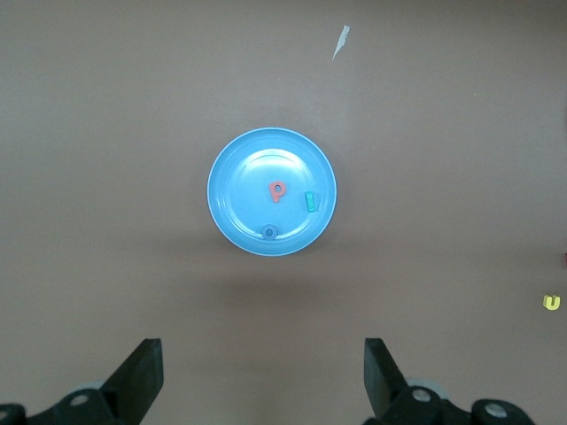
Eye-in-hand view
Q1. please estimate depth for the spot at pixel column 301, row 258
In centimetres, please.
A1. 57 centimetres

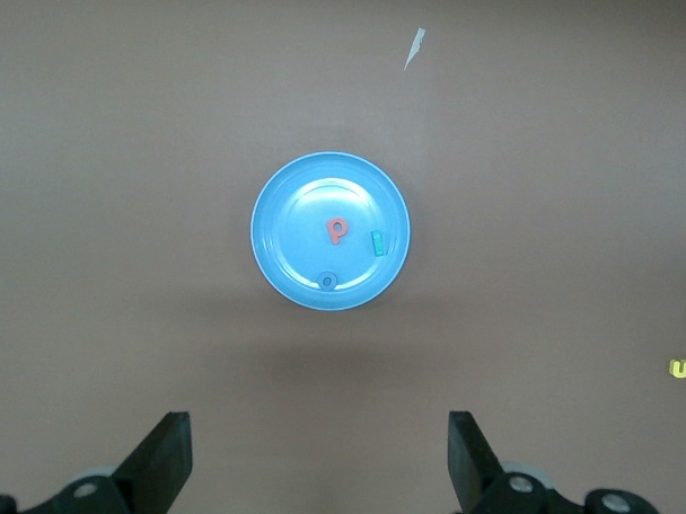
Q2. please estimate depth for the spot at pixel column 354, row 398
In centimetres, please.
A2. 59 centimetres

